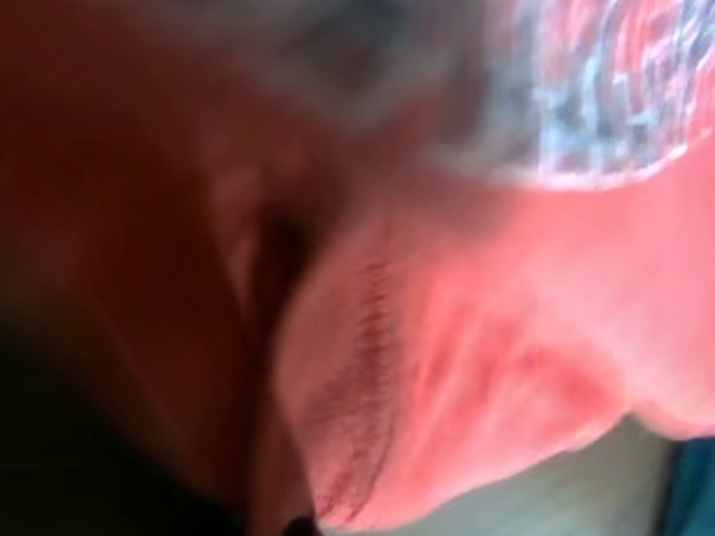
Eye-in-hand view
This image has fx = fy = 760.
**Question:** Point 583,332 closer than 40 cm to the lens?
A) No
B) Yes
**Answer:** B) Yes

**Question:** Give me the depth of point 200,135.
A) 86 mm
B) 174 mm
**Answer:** A) 86 mm

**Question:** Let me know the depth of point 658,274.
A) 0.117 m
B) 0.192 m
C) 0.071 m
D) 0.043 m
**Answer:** B) 0.192 m

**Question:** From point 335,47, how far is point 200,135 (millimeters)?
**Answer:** 22 mm.

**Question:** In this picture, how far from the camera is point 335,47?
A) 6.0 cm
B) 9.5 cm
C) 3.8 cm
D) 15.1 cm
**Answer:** B) 9.5 cm

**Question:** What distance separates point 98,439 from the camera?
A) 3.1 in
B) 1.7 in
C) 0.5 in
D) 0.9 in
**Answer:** A) 3.1 in

